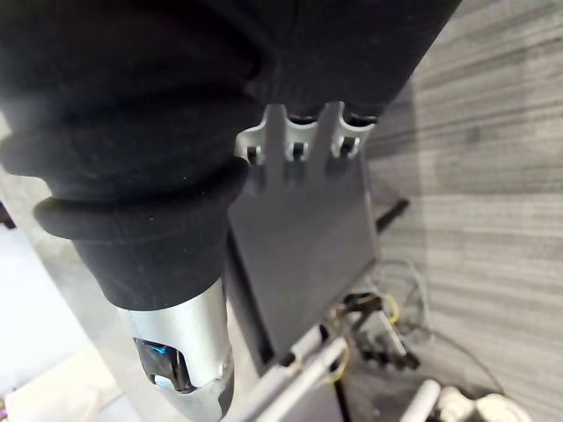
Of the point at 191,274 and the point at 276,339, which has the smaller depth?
the point at 191,274
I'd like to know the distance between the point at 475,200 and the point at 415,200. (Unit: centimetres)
12.6 centimeters
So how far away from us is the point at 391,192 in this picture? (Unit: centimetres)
71.0 centimeters
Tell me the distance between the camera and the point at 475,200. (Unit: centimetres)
58.0 centimeters
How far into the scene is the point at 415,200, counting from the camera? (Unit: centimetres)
67.4 centimeters
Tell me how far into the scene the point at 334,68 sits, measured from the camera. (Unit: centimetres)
5.9 centimeters
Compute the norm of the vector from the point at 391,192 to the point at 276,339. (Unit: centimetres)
51.9 centimeters
